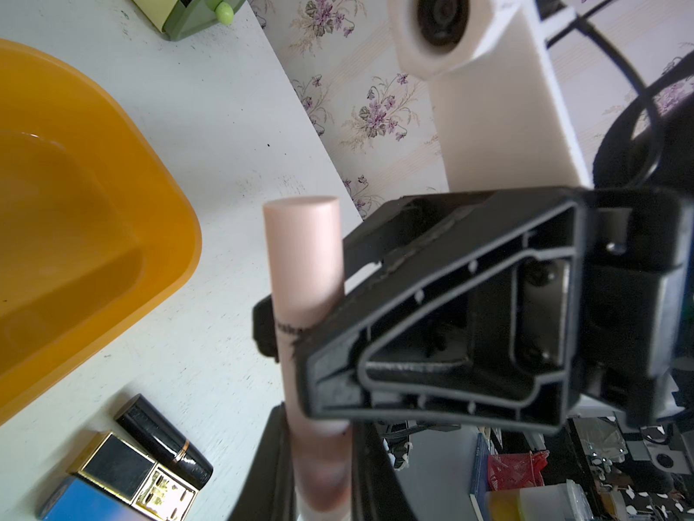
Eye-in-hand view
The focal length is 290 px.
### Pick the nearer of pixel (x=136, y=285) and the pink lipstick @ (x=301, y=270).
Closer: the pink lipstick @ (x=301, y=270)

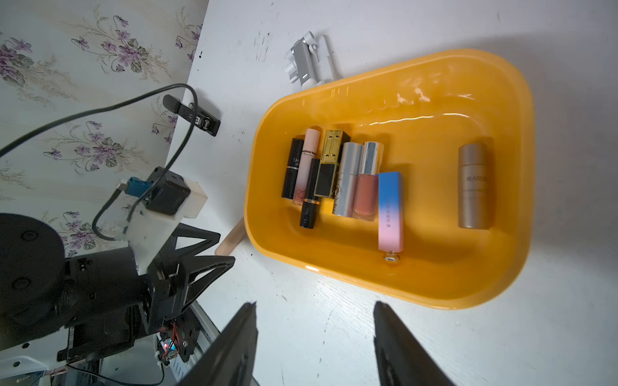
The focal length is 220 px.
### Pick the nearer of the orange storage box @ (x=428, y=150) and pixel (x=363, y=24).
Closer: the orange storage box @ (x=428, y=150)

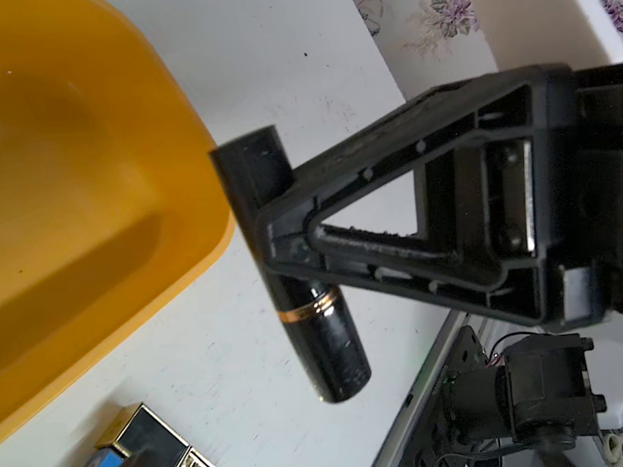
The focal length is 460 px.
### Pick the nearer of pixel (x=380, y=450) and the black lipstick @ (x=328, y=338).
Closer: the black lipstick @ (x=328, y=338)

